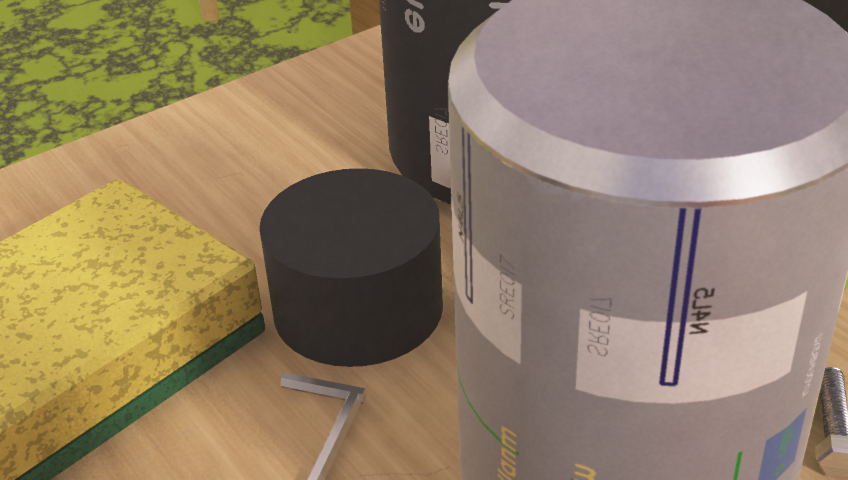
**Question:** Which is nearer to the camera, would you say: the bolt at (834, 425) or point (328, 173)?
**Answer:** bolt at (834, 425)

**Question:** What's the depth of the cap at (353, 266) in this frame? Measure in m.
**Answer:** 0.287

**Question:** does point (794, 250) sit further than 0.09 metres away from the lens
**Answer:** yes

